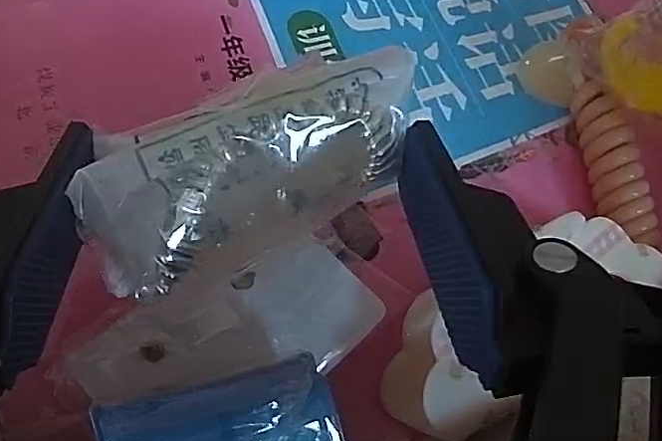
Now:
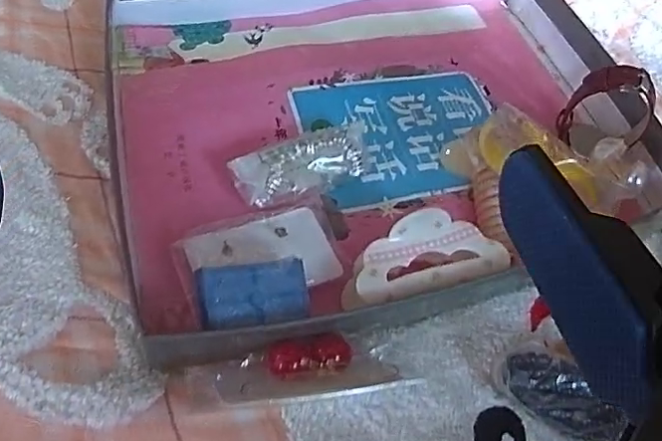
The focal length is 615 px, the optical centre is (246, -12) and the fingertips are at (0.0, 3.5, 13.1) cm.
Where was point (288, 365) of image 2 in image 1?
out of view
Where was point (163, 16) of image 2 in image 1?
out of view
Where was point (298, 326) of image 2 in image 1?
out of view
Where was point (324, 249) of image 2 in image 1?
[343, 291]
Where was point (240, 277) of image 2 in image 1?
[197, 438]
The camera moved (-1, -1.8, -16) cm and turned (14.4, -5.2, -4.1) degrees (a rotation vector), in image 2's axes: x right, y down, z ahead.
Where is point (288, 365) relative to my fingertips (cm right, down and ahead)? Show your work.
Match in image 1: out of view, so can't triangulate
Depth ≈ 20.8 cm
Right of the camera ≈ 1.6 cm
Down from the camera ≈ 14.9 cm
From the fingertips = (right, down, depth) - fingertips = (1.6, 14.9, 20.8) - (0.0, 3.5, 13.1) = (1.6, 11.4, 7.7) cm
Is that point where the fingertips would close? no
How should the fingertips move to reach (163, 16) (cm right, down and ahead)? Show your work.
Match in image 1: out of view, so can't triangulate
Depth ≈ 39.2 cm
Right of the camera = (x - centre x) × depth / focal length = (163 - 246) × 39.2 / 615 = -5.3 cm
Down from the camera = (y - centre y) × depth / focal length = (16 - (-12)) × 39.2 / 615 = 1.8 cm
From the fingertips = (right, down, depth) - fingertips = (-5.3, 1.8, 39.2) - (0.0, 3.5, 13.1) = (-5.3, -1.7, 26.1) cm
Is that point where the fingertips would close? no
